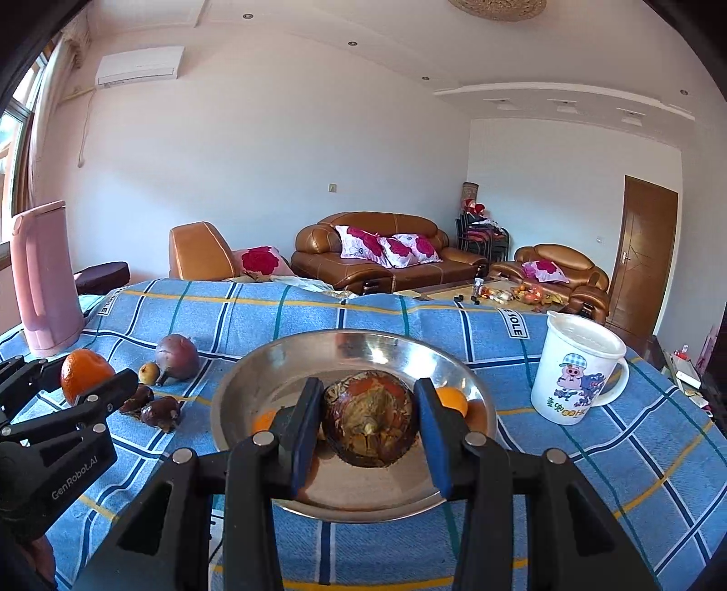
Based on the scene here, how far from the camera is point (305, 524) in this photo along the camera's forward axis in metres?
0.14

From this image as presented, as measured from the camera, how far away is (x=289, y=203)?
2482 millimetres

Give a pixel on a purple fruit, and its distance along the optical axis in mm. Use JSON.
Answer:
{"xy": [177, 357], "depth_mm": 238}

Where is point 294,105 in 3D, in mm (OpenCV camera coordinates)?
(-710, -2038, 2114)

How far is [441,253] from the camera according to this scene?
3.29 meters

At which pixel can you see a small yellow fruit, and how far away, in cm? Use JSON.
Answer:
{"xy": [149, 372], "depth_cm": 22.8}

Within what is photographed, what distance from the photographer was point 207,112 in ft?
5.44

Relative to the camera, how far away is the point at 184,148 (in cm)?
167.1

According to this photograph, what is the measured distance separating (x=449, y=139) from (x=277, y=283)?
14.196ft

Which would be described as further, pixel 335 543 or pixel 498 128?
pixel 498 128

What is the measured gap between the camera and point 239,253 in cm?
187.8

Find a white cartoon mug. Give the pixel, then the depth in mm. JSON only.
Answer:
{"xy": [577, 373], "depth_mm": 204}

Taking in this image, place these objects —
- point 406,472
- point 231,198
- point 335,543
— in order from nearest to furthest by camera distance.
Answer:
point 335,543 < point 406,472 < point 231,198

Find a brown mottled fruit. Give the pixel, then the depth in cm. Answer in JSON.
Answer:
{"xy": [368, 425], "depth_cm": 9.5}

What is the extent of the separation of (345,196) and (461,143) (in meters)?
2.46

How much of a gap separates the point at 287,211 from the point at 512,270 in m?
2.57

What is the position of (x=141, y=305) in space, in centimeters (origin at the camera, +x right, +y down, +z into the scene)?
(-33.6, -1.2, 31.7)

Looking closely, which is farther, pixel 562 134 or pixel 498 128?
pixel 498 128

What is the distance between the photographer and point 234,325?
32.3 cm

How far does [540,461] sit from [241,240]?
103.94 inches

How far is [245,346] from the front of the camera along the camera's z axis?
31.4 cm
